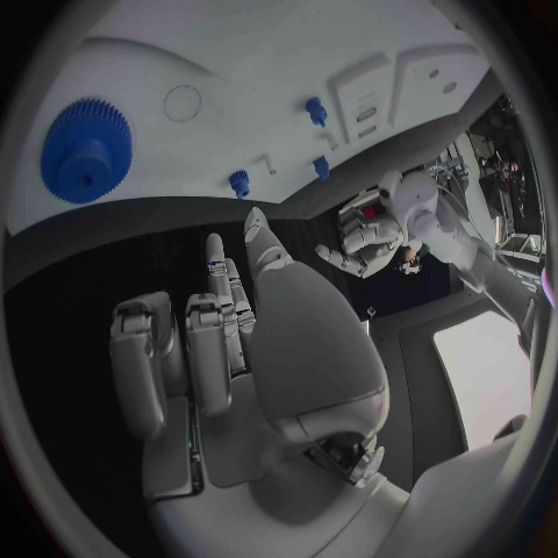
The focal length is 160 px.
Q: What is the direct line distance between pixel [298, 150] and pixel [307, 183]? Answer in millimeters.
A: Approximately 124 mm.
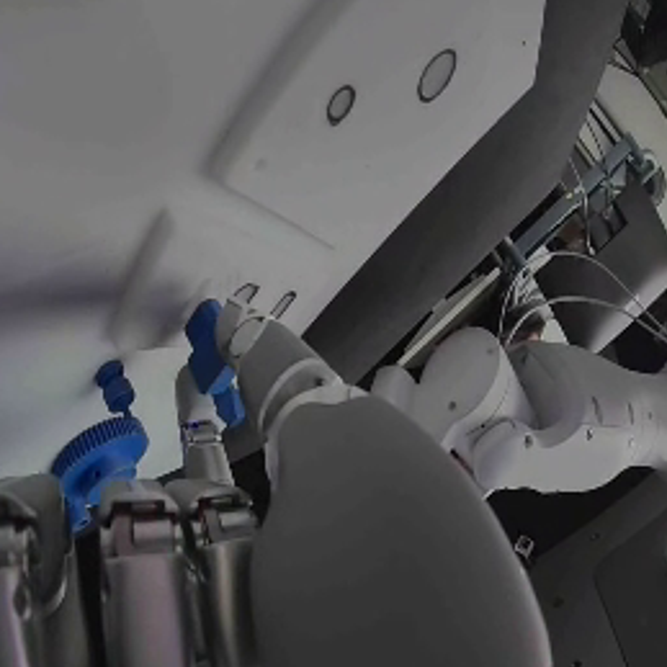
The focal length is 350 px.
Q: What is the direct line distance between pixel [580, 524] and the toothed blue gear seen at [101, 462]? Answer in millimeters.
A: Approximately 3735 mm.
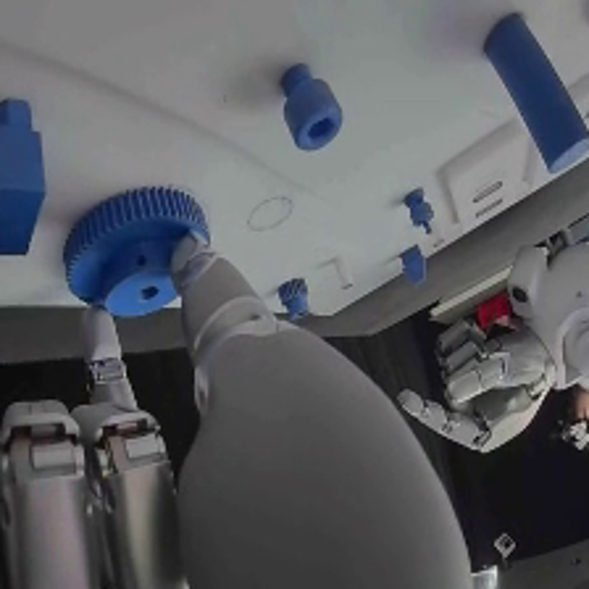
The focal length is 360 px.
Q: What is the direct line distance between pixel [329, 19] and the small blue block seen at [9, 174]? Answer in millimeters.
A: Approximately 89 mm.
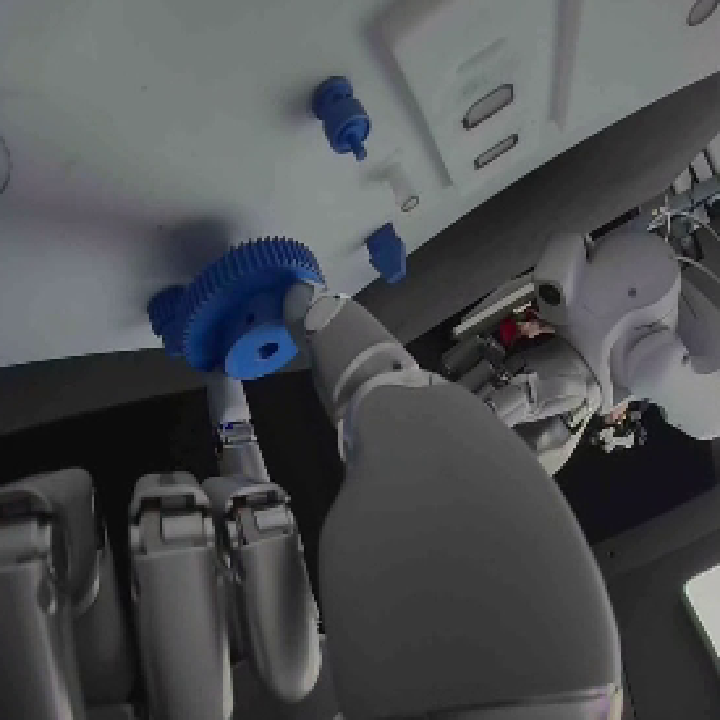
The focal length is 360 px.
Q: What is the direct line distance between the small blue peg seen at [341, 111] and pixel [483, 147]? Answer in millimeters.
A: Approximately 91 mm.
